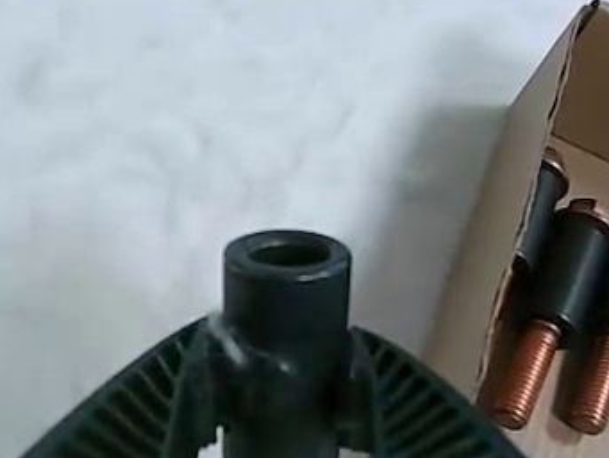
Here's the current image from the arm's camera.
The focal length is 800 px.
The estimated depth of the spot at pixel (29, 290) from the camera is 0.19 m.
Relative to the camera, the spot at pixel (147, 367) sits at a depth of 0.12 m.
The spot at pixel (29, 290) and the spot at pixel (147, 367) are 0.08 m apart.
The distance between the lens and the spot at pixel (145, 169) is 0.22 m.
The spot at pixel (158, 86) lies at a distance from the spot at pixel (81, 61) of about 0.02 m.
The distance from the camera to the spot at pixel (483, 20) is 0.28 m.
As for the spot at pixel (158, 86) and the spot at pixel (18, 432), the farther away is the spot at pixel (158, 86).
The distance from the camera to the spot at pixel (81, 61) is 0.23 m.
